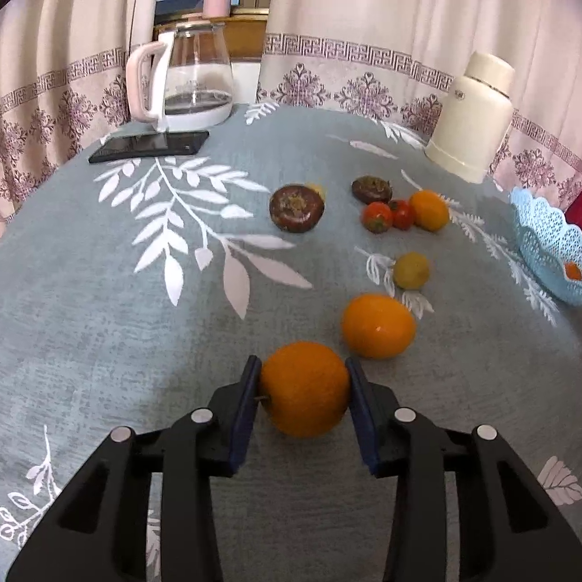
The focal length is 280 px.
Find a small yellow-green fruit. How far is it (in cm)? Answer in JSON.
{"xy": [412, 270], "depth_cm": 18.4}
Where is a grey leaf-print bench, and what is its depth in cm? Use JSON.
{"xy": [79, 315], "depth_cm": 13.7}
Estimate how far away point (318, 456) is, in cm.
11.4
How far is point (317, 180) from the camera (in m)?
0.282
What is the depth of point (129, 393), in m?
0.117
